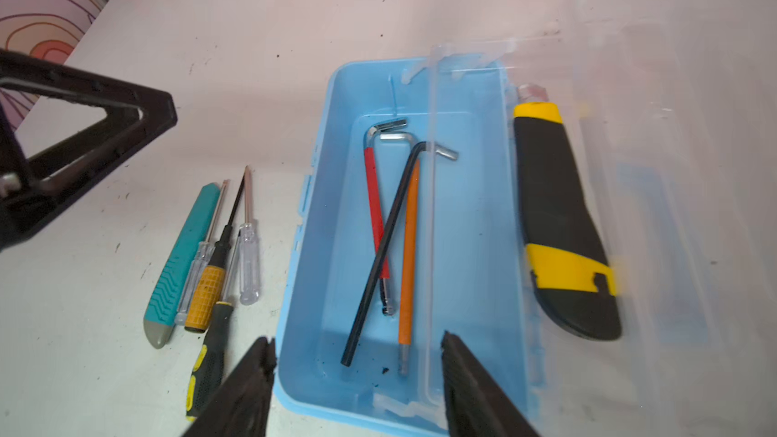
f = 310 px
Input: Poking the teal utility knife @ (177, 259) so it drifts toward the yellow-and-black utility knife @ (556, 208): left or right side, as the camera sees it?
Output: Left
Input: If you numbered the yellow-and-black utility knife @ (556, 208) and the teal utility knife @ (177, 259) from right to left, which would get number 1: the yellow-and-black utility knife @ (556, 208) or the teal utility knife @ (177, 259)?
Output: The yellow-and-black utility knife
